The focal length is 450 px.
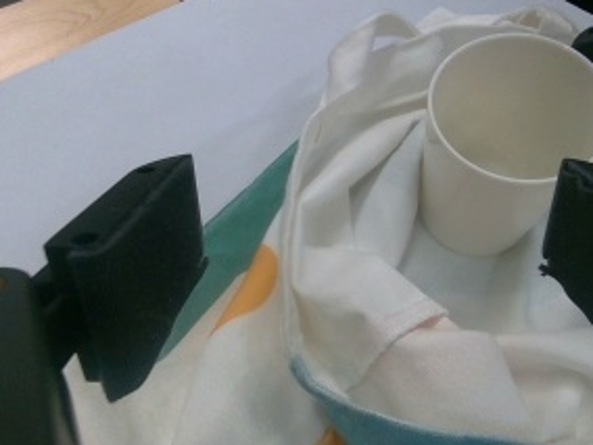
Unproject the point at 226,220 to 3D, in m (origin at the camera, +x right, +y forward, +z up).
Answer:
(-0.034, 0.233, 0.001)

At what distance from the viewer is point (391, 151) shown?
0.234m

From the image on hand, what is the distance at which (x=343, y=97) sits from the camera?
0.205m

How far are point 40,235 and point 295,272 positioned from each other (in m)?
0.151

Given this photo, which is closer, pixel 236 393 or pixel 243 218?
pixel 236 393

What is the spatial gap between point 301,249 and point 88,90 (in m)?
0.204

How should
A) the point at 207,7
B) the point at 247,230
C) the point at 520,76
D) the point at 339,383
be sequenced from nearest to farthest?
the point at 339,383 → the point at 520,76 → the point at 247,230 → the point at 207,7

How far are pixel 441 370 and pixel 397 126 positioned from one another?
13.2 cm

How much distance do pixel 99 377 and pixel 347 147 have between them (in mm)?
167

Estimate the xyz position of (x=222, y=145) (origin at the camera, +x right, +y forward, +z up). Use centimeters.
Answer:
(-4.5, 29.0, 4.8)

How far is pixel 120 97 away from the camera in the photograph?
0.307m

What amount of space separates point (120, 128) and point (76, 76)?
57 millimetres

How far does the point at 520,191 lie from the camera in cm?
17.1

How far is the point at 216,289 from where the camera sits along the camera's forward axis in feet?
0.734

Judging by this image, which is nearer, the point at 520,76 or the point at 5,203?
the point at 520,76

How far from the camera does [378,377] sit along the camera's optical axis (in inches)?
6.13

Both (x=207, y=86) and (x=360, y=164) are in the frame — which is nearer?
(x=360, y=164)

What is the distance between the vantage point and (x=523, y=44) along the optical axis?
0.186m

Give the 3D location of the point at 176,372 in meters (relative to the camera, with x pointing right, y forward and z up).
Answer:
(-0.053, 0.210, -0.068)

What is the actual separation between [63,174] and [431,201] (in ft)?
0.673

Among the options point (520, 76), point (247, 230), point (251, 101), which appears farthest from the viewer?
point (251, 101)

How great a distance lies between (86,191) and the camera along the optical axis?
265 millimetres

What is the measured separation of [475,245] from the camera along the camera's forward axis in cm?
23.5
